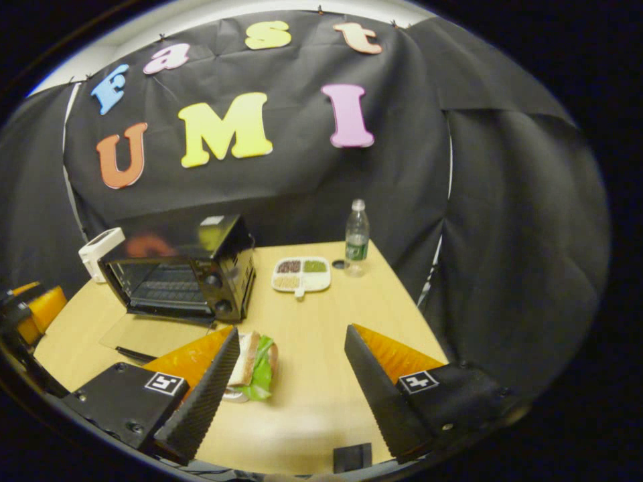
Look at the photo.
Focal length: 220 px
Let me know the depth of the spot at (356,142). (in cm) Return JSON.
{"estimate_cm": 71.4}

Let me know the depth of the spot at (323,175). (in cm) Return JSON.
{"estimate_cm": 75.9}

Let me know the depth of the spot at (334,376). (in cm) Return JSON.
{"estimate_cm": 30.1}

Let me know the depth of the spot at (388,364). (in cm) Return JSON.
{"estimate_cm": 9.0}

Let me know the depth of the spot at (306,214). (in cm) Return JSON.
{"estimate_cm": 81.5}

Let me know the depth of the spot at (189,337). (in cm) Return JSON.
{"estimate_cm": 37.6}

